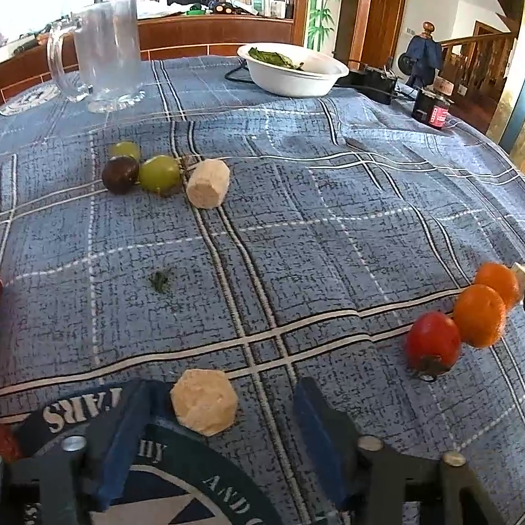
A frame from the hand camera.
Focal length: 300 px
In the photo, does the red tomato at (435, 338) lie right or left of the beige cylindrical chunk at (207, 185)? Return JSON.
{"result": "right"}
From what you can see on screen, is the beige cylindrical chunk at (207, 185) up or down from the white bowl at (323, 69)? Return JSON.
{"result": "down"}
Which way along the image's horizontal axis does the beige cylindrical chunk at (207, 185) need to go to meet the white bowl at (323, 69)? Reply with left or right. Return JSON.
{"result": "right"}
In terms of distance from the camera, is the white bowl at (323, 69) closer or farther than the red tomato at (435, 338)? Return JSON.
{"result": "farther"}
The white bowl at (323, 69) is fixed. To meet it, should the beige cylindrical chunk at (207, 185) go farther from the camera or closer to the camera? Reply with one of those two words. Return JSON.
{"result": "farther"}
